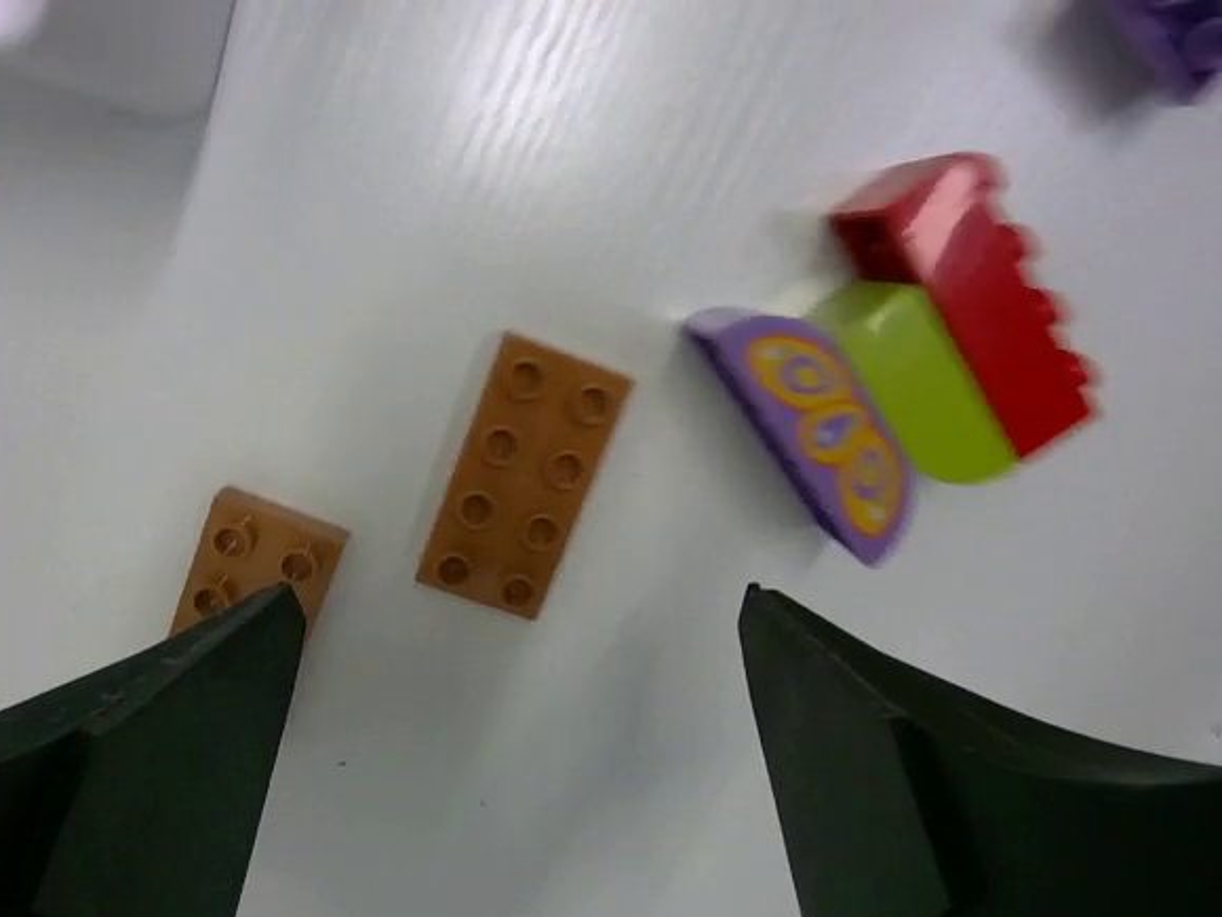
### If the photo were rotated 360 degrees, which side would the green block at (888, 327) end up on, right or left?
right

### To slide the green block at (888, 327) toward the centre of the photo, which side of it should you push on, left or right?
right

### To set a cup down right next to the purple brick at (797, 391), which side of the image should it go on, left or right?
right

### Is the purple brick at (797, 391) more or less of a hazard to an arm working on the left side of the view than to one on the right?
less

